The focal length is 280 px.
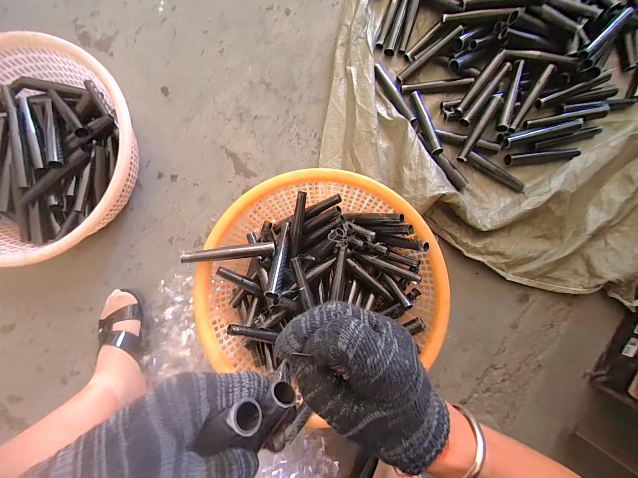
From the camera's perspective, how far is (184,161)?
1.969 feet

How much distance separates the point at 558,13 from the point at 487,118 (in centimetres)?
23.5

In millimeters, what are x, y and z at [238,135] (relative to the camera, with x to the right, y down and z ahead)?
(-174, -225, 604)

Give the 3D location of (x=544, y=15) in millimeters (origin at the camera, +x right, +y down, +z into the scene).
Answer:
(447, -442, 552)

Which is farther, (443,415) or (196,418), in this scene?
(443,415)

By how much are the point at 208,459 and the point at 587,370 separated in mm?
723

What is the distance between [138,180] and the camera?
59.6 centimetres

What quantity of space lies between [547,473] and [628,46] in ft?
2.66

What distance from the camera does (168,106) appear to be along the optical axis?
2.009ft

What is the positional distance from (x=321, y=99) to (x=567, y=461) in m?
0.86

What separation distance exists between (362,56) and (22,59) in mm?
648

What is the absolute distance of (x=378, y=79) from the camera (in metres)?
0.59

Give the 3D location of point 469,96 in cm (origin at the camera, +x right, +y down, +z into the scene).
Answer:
(30.2, -28.8, 56.1)

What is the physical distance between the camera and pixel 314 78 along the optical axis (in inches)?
24.01

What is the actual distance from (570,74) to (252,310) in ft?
2.50

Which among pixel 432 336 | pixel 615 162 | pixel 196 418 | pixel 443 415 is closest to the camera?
pixel 196 418

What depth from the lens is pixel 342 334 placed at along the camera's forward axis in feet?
0.54

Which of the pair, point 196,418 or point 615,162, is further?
point 615,162

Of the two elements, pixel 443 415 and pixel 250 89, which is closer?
pixel 443 415

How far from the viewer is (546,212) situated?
551 mm

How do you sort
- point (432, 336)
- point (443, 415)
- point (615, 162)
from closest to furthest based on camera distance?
point (443, 415)
point (432, 336)
point (615, 162)

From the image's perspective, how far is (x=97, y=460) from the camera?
14.6cm

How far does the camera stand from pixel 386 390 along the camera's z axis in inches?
6.34
